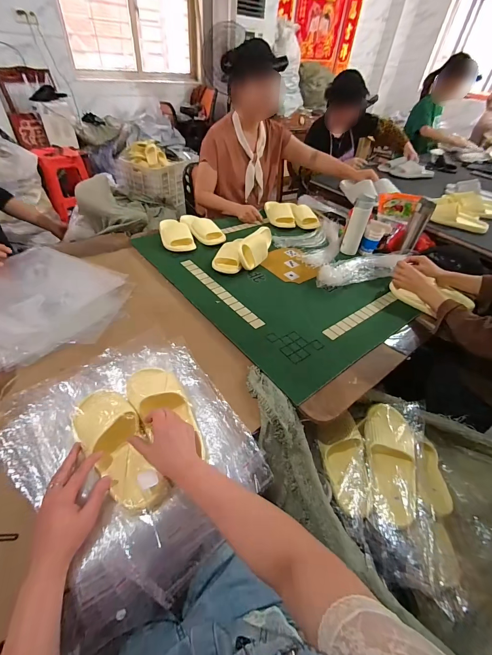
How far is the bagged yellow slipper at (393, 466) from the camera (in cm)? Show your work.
Edge pixels: (387, 404), (393, 526)
Actual size parallel to the image plane: about 28.1 cm
Size in pixels = sqrt((393 - 387)^2 + (526 - 404)^2) = 122 px
Focal length: about 290 px
Depth = focal length * actual size / size in pixels = 290 * 28.1 / 122 = 66.8 cm
